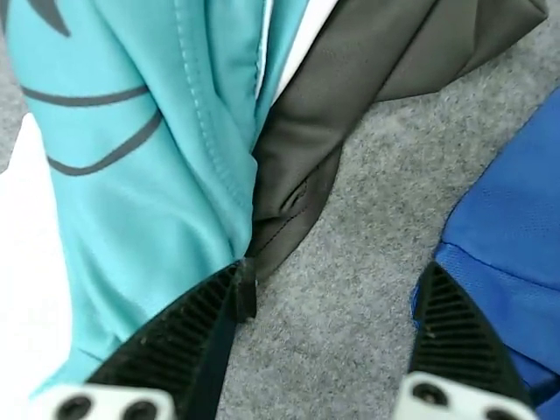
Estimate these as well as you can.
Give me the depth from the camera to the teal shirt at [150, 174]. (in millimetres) 119 mm
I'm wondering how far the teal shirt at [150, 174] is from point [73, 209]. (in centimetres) 2.8 cm
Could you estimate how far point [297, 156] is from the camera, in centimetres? 16.0 cm
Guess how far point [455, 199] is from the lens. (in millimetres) 183 mm
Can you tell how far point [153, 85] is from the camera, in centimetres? 10.7 cm
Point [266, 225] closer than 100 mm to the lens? No
